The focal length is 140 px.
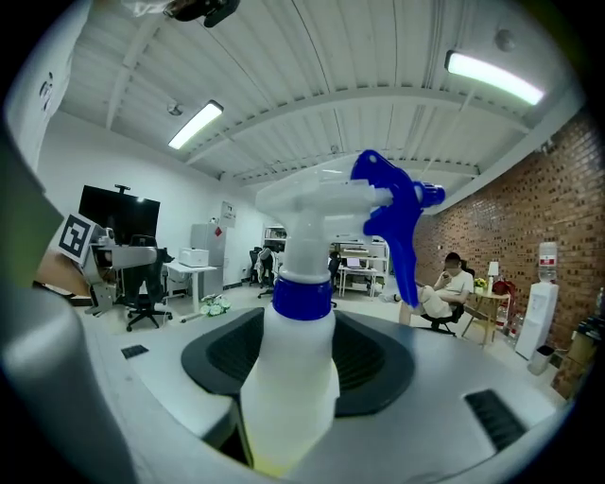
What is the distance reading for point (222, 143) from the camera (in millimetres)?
1827

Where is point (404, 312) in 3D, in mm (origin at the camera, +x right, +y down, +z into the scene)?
(1163, 802, 1250)

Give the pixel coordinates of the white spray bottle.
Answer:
[288, 378]

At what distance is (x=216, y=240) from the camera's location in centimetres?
249.5

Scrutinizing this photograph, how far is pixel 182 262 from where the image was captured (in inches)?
68.28

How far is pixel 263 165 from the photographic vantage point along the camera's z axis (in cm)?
255.8

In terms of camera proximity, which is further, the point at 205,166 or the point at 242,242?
the point at 242,242

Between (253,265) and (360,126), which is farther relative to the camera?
(253,265)

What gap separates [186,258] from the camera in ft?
5.54

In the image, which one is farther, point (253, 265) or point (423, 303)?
point (253, 265)

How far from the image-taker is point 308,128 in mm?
1725

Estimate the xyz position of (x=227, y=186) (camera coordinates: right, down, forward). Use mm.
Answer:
(-1681, -1256, 3095)

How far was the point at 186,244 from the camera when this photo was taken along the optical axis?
7.823 feet

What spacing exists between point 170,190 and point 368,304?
441.1 centimetres

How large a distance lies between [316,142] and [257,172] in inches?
63.62

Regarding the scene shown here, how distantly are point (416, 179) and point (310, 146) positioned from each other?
243.4cm

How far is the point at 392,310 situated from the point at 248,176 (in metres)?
4.29

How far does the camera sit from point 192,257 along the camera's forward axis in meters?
1.68
